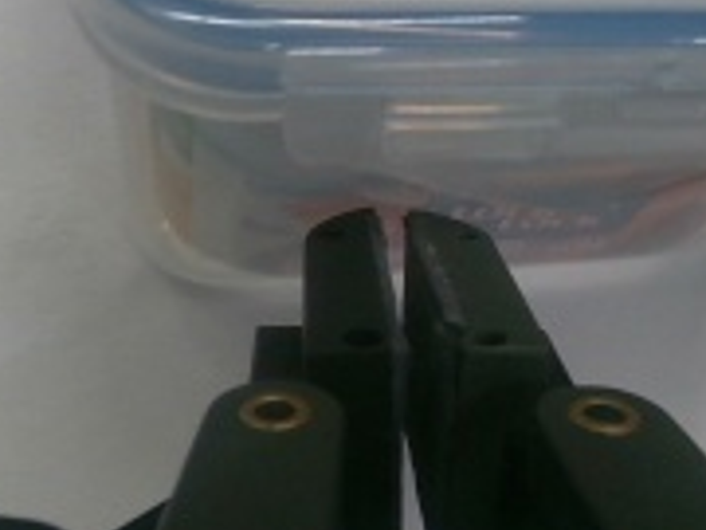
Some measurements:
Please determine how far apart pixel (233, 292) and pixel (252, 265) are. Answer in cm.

0.7 cm

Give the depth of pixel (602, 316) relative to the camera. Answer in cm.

15.2 cm

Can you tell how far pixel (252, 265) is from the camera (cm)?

13.8 cm

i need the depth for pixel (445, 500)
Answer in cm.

8.3 cm

